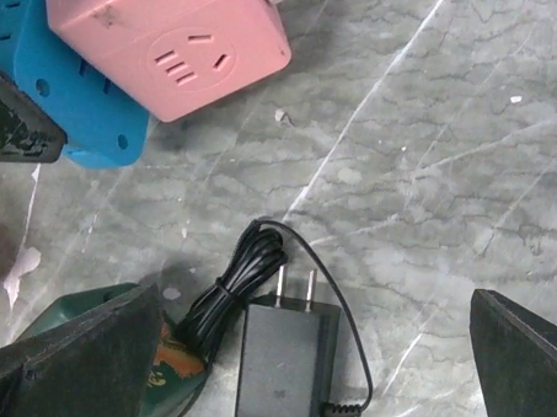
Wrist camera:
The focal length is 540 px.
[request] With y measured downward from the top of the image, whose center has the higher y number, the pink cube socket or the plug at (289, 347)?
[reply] the plug
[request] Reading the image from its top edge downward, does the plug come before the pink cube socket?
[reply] no
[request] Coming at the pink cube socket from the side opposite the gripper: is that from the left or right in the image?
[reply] left
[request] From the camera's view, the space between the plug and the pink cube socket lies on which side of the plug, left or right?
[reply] left
